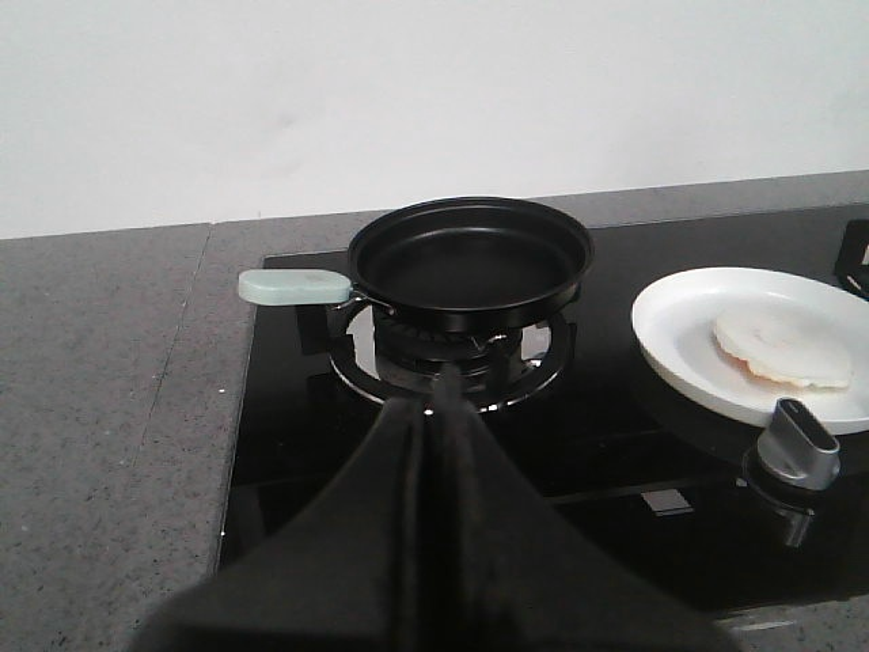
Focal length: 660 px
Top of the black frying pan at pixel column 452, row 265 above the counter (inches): 4.5
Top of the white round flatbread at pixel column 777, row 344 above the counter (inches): 1.4
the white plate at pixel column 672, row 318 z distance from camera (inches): 20.0
